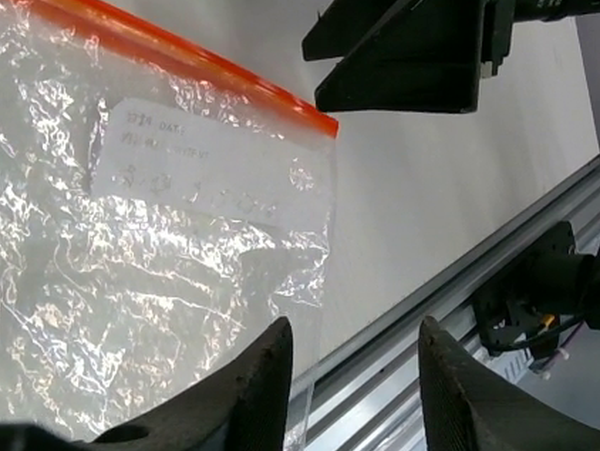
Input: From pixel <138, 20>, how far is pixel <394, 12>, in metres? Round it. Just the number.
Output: 0.14
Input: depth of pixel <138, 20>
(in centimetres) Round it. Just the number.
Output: 31
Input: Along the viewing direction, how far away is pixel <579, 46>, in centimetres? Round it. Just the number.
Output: 67
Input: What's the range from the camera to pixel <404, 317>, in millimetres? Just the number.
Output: 449
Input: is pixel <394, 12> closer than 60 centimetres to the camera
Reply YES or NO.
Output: YES
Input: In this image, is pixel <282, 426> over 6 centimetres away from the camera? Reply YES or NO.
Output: YES
